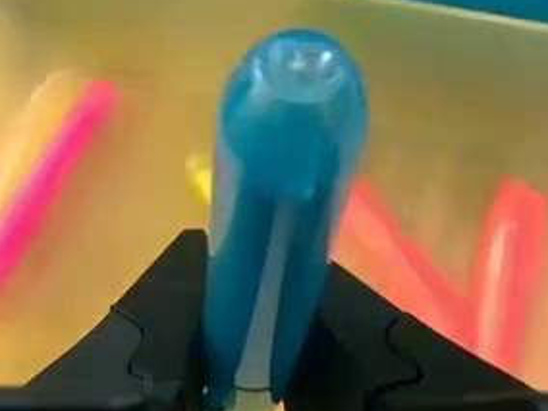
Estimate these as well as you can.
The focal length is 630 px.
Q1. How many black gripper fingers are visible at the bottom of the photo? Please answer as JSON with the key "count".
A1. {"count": 2}

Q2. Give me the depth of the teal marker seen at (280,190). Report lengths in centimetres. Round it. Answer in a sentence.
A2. From the viewpoint of this photo, the teal marker seen at (280,190) is 6 cm away.

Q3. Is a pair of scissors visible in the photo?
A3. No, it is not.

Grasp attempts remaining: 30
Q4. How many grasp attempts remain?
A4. 30 grasp attempts

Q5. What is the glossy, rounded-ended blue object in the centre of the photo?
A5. It appears to be a blue plastic marker or pen.

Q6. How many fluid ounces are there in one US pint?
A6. 16 US fluid ounces

